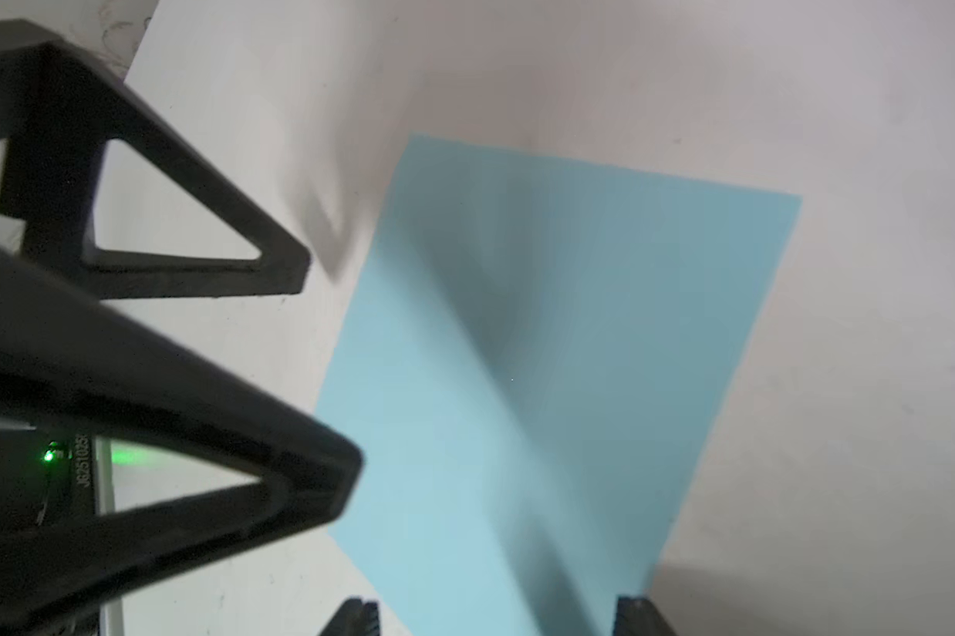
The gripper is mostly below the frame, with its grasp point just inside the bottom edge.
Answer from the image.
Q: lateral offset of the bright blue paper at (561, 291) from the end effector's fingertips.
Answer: Right by 16 mm
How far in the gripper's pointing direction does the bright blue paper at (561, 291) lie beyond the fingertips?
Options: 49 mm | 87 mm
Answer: 49 mm
